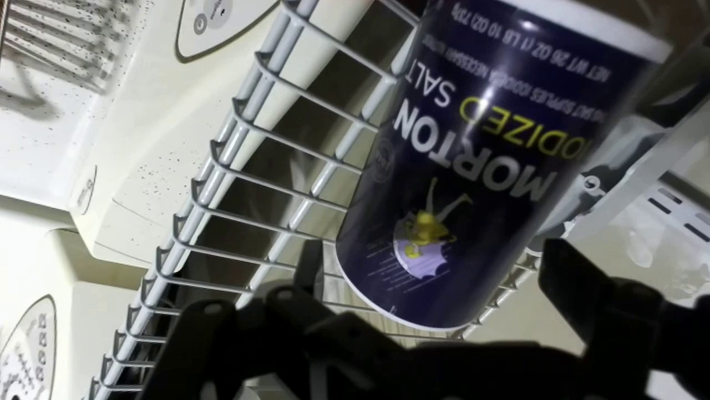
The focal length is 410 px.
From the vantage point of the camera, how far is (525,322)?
1.260ft

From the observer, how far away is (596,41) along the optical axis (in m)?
0.113

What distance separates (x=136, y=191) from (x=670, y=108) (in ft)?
1.547

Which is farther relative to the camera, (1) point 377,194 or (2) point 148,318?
(2) point 148,318

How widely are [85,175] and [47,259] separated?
0.125 metres

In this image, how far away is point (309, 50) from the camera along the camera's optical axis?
34.0 cm

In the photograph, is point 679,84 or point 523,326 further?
point 523,326

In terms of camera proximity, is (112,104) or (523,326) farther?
(112,104)

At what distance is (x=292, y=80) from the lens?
1.183 ft

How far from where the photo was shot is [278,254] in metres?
0.235

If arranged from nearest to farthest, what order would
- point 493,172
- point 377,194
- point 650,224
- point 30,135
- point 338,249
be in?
point 493,172 → point 377,194 → point 338,249 → point 650,224 → point 30,135

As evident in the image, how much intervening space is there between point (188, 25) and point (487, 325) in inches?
15.99

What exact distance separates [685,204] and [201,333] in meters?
0.345

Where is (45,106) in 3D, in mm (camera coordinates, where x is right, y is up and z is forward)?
(-326, 100, 425)

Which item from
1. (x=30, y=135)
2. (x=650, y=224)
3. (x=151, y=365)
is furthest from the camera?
(x=30, y=135)

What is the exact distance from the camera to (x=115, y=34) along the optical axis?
40.6 centimetres

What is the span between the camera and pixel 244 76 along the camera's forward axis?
1.173 ft

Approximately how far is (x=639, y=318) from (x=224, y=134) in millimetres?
180

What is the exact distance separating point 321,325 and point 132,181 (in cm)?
40.9

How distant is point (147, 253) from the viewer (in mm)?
480

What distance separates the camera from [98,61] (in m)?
0.415

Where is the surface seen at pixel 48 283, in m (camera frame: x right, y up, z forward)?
(-0.374, -0.098, 0.492)

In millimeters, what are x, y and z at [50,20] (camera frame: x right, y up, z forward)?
(-290, 172, 385)
